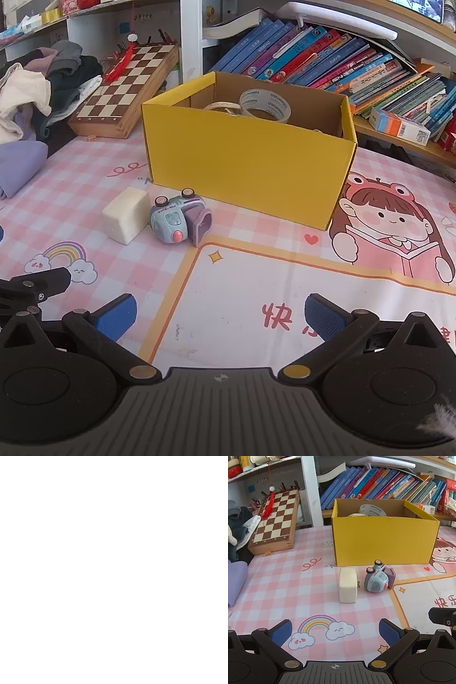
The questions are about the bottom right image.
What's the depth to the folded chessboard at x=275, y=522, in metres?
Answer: Around 0.422 metres.
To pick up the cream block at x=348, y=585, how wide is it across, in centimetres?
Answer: Around 3.0 centimetres.
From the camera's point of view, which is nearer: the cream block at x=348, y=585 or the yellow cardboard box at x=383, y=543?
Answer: The cream block.
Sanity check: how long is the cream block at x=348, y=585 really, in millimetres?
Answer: Around 63 millimetres.
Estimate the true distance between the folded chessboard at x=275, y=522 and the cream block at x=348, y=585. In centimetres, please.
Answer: Around 34.9 centimetres.
